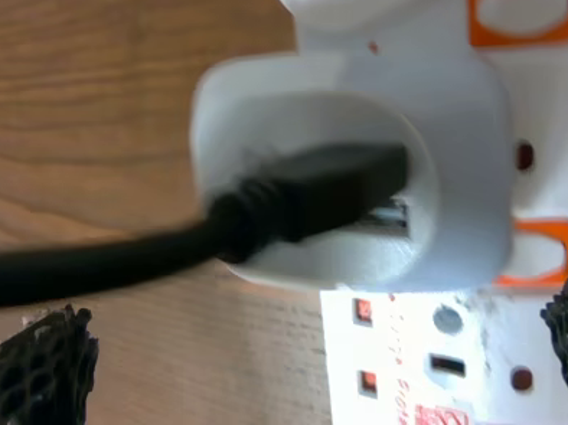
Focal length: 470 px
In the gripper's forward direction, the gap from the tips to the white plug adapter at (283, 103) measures 0.011 metres.
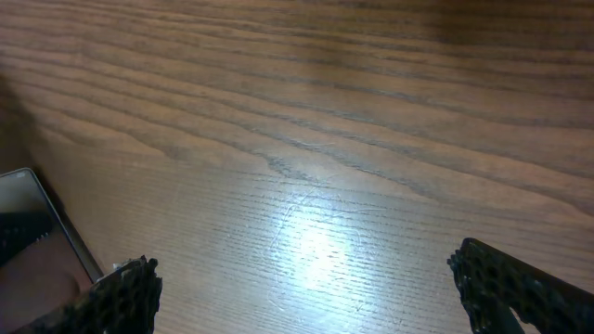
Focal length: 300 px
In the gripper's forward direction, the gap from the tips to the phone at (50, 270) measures 0.123 metres.
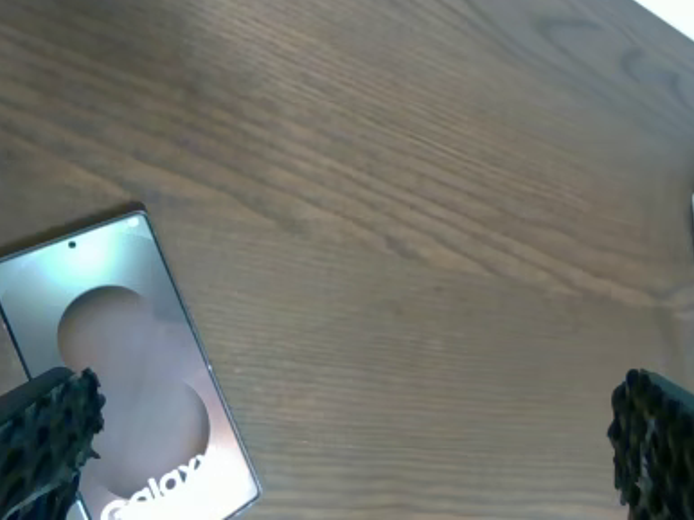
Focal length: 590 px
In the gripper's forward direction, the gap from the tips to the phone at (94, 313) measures 0.153 metres.
